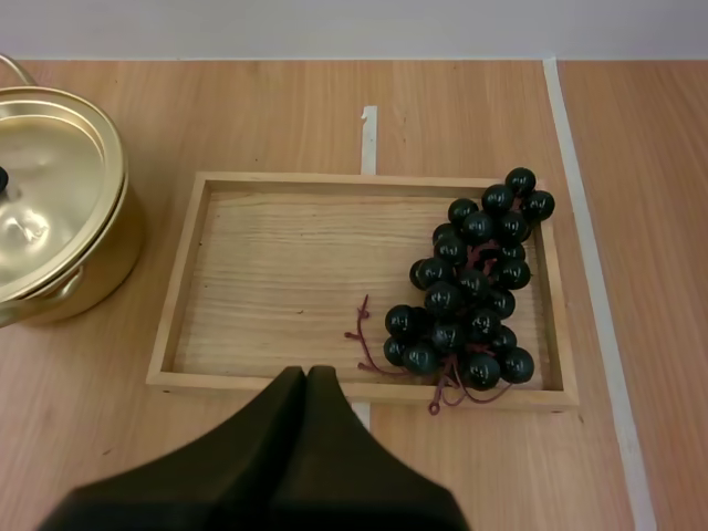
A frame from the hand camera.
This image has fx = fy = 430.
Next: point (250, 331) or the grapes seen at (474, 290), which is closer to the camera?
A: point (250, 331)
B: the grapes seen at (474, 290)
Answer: B
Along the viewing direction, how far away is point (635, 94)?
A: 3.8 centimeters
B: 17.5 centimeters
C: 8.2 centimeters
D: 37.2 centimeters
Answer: D
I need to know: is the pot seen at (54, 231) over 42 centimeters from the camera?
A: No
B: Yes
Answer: A
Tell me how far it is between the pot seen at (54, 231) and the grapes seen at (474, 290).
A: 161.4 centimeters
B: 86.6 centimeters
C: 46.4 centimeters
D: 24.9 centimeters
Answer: D
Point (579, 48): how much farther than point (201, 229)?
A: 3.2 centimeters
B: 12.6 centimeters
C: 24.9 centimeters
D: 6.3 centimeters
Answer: D
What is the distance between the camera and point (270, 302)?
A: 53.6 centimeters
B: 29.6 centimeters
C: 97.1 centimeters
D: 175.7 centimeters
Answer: B
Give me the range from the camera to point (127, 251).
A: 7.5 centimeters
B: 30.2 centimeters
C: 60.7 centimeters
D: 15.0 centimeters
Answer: B
